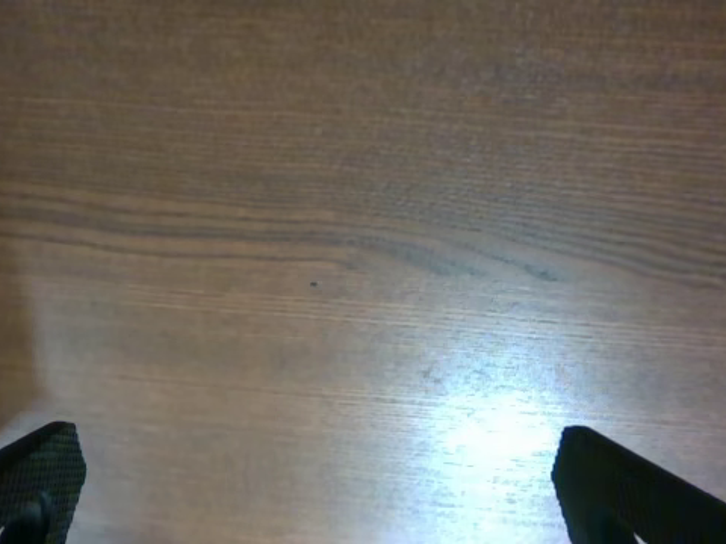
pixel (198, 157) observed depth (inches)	8.6
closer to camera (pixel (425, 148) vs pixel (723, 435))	pixel (425, 148)
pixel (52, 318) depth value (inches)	9.5
